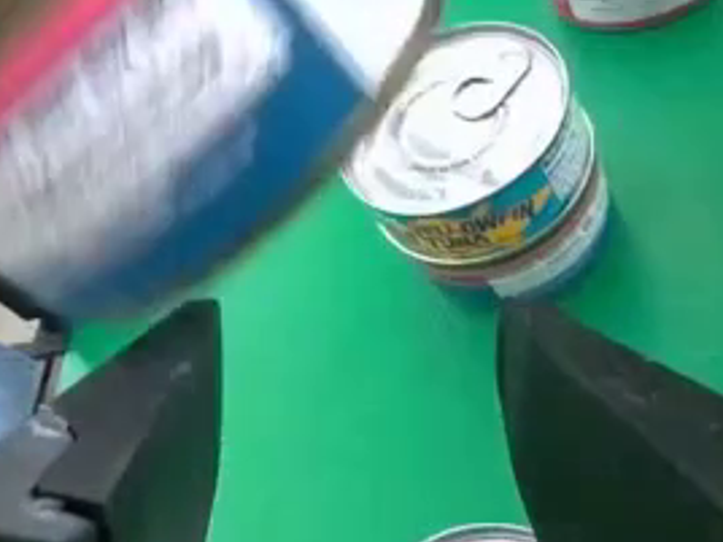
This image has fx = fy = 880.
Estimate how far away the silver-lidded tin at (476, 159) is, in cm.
30.2
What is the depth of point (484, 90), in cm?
30.7
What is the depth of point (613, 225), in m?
0.34
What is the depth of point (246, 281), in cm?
41.6
